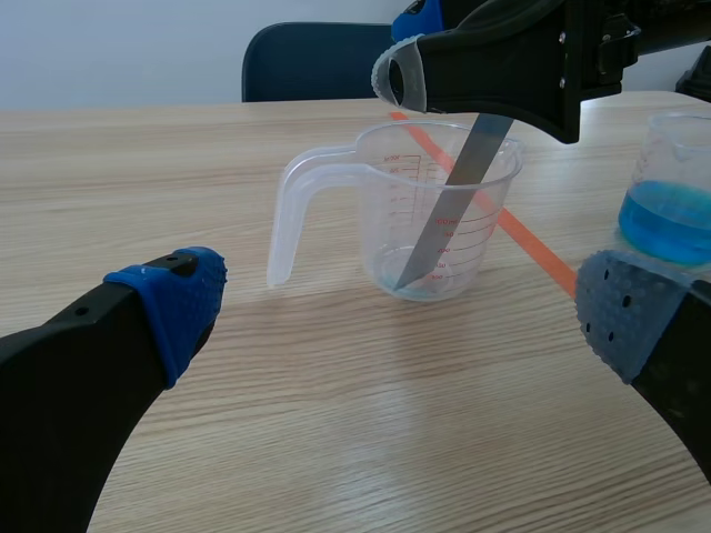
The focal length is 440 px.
dist the surface at (471, 471) to the surface at (57, 458) ... 6.4 in.
depth at the surface at (616, 117) ... 24.0 in.
depth of the surface at (650, 173) ... 12.4 in.
farther object (the surface at (636, 432) | the surface at (101, 127)) ... The surface at (101, 127).
